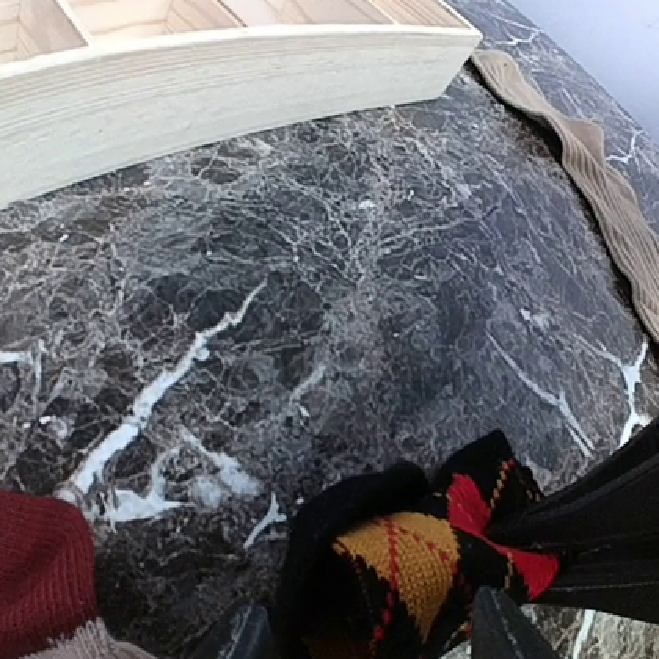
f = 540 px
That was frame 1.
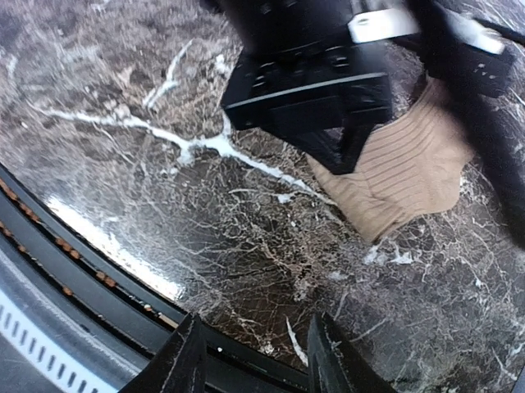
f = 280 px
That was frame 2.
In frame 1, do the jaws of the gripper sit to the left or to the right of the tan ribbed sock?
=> left
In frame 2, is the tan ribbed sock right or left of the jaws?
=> right
